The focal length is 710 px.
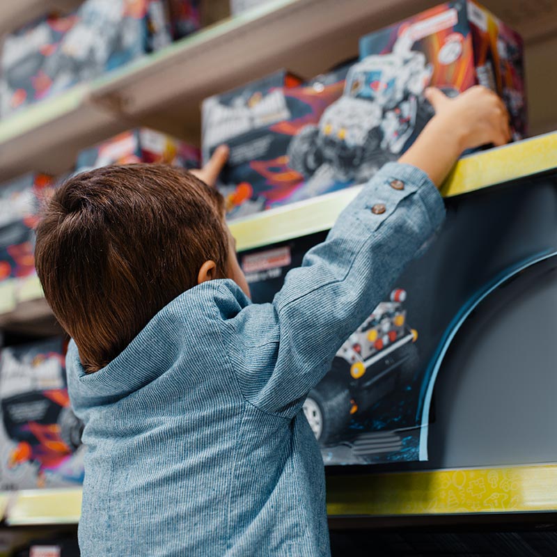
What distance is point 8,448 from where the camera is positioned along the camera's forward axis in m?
1.25

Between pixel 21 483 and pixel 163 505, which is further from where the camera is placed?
pixel 21 483

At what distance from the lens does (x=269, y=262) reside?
92 centimetres

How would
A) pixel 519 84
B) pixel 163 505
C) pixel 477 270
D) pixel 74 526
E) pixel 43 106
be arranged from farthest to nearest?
pixel 43 106
pixel 74 526
pixel 519 84
pixel 477 270
pixel 163 505

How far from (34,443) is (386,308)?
0.73 m

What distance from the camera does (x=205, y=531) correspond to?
23.7 inches

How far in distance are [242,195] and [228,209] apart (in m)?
0.03

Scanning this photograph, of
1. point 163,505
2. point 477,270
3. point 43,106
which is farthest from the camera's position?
point 43,106

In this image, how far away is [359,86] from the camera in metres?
0.91

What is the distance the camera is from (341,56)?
1.20 metres

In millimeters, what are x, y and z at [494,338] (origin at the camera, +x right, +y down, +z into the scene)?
(216, 60, 713)

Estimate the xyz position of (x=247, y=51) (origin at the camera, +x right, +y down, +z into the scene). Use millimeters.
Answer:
(-52, -379, 1192)

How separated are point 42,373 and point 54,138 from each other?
0.53 m

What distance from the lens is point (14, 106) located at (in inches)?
58.9

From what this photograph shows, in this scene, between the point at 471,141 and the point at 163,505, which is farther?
the point at 471,141

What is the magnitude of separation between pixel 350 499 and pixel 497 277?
0.28 m

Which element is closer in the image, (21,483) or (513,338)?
(513,338)

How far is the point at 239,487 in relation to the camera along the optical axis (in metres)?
0.61

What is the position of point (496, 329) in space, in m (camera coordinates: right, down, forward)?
(0.22, 0.05, 0.71)

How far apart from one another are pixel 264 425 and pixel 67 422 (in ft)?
2.14

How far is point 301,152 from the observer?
0.97 meters

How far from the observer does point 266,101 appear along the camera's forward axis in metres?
1.03

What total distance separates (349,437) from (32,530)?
29.2 inches
